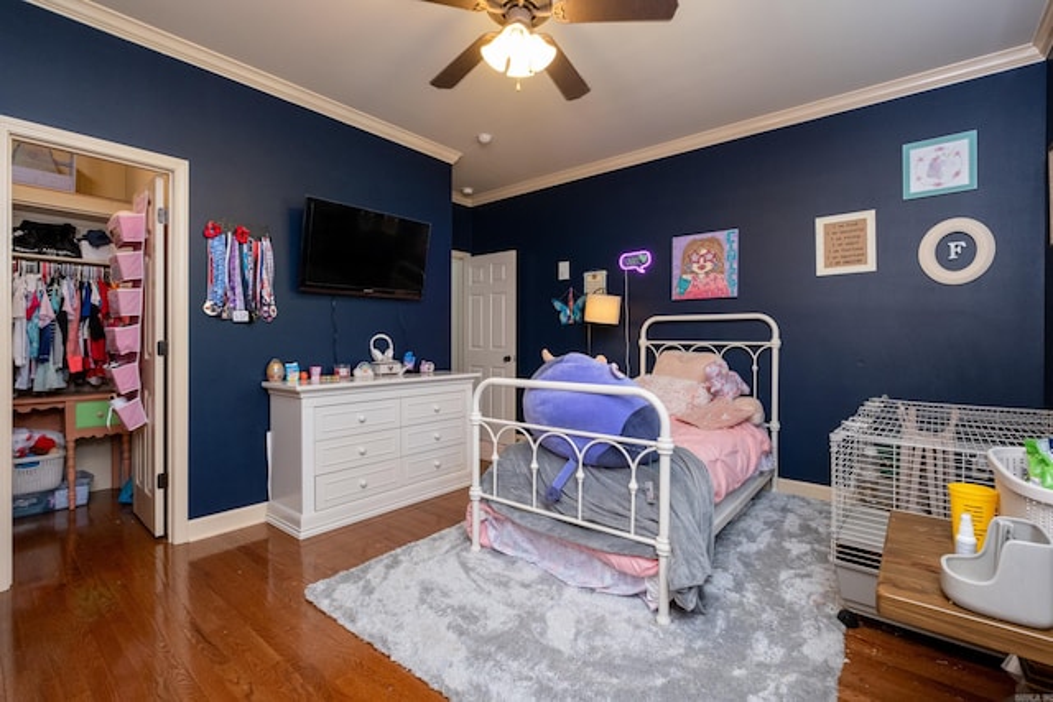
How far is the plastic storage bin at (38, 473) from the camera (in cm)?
300.5
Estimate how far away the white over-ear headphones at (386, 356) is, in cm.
351.2
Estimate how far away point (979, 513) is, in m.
1.146
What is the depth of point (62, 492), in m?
3.189
